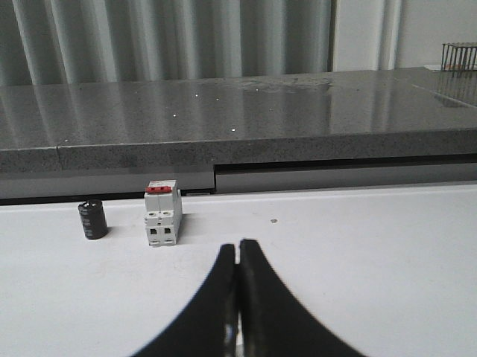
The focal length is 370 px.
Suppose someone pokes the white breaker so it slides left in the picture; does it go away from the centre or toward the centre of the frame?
away from the centre

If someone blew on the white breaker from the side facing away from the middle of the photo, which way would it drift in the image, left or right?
right

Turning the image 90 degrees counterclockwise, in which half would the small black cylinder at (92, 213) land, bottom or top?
bottom

